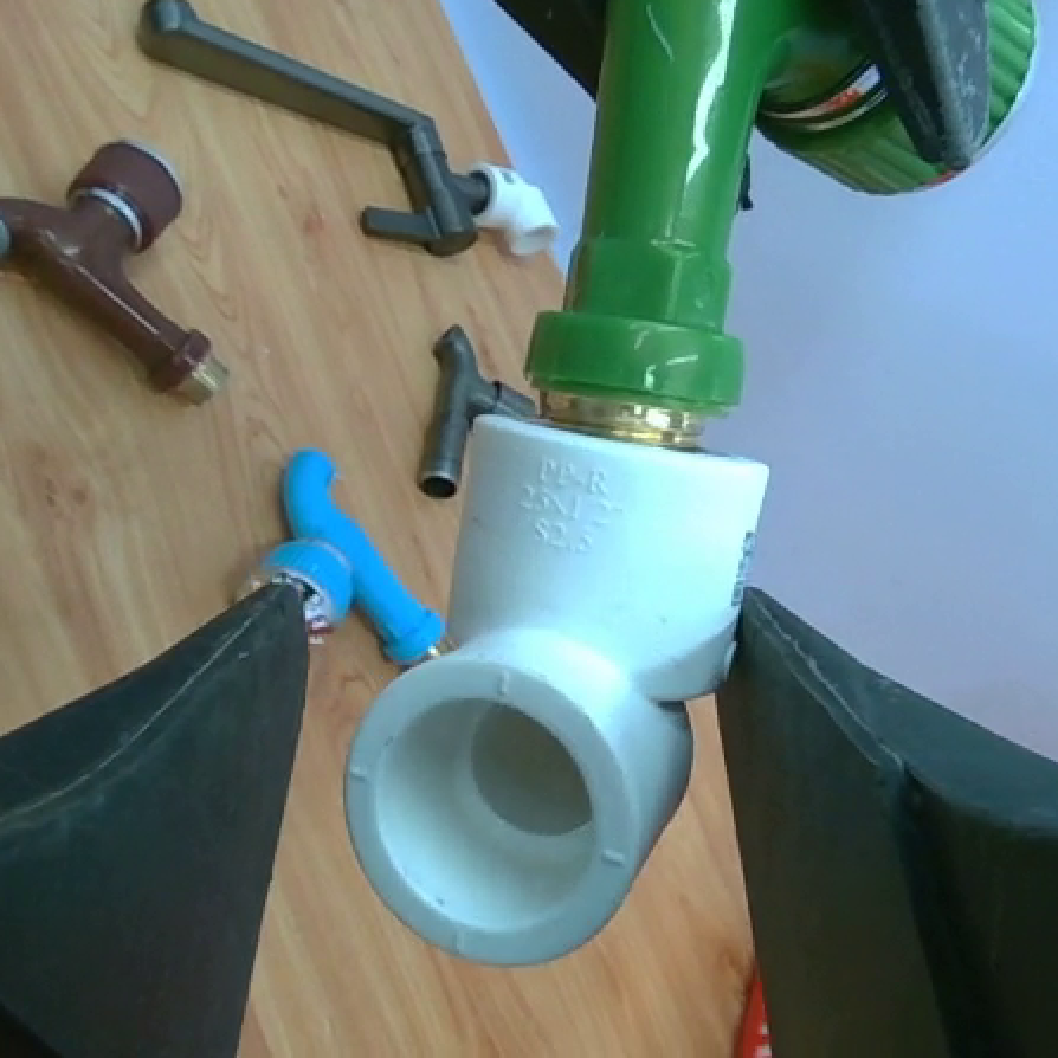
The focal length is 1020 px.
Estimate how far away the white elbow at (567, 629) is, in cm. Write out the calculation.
Real size ~ 5.9 cm
Edges: (456, 952), (631, 444)
Size in the image = sqrt((631 - 456)**2 + (952 - 444)**2) = 537 px
Depth = focal length * real size / size in the image = 1020 * 5.9 / 537 = 11.2 cm
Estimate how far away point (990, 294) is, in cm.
60.1
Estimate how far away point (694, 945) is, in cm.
52.8
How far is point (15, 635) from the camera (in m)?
0.319
